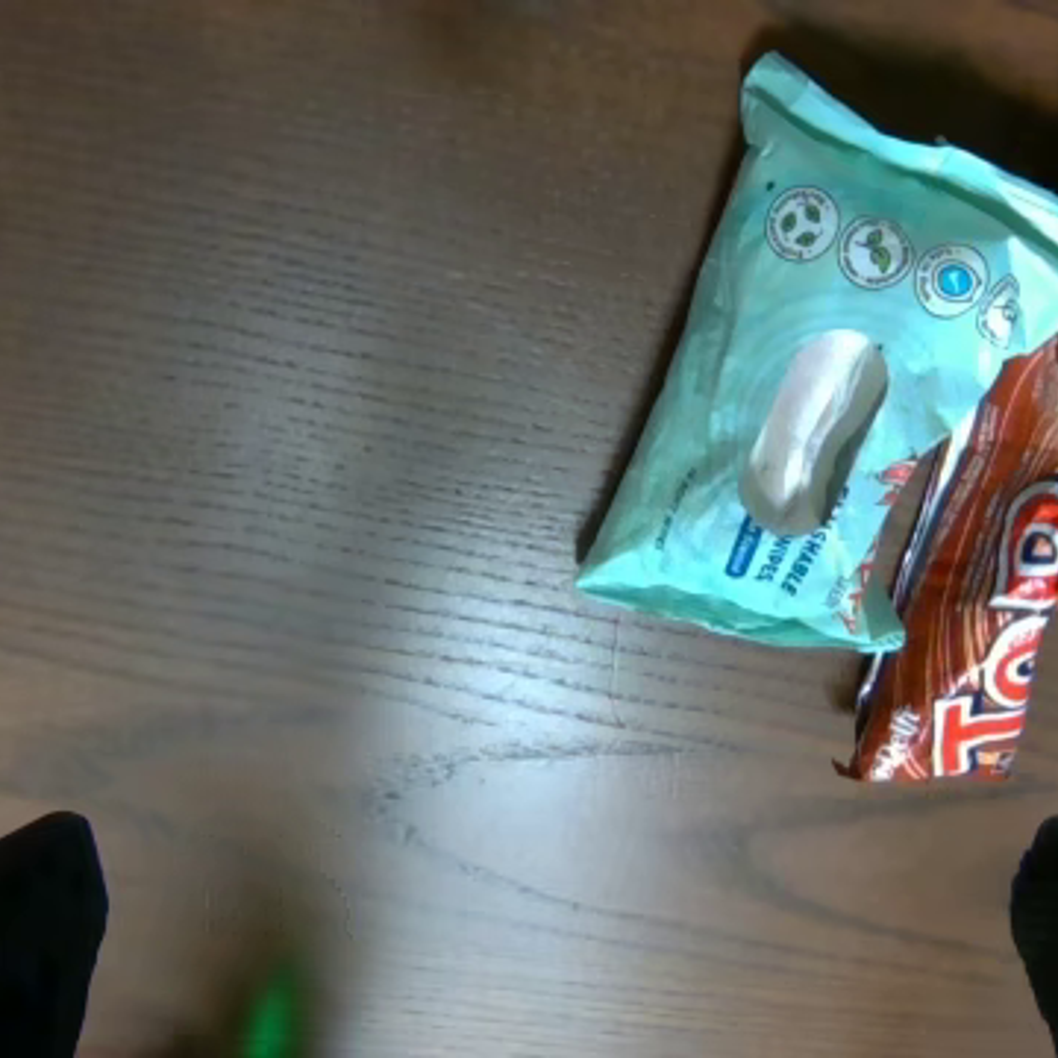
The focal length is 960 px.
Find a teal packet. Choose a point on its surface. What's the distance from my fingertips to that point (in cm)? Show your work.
Where the fingertips would meet: at (546, 869), depth ≈ 9.5 cm
Teal packet: at (897, 265), depth ≈ 17.9 cm
Forward = object depth - fingertip depth = 17.9 - 9.5 = 8.4 cm
Right of the fingertips ≈ 6.5 cm
Down from the fingertips ≈ -8.4 cm
Total distance = √(forward² + right² + down²) = √(8.4² + 6.5² + (-8.4)²) = 13.5 cm
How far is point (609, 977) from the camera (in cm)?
33.0
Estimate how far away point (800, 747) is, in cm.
28.3
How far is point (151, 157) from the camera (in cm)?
20.0
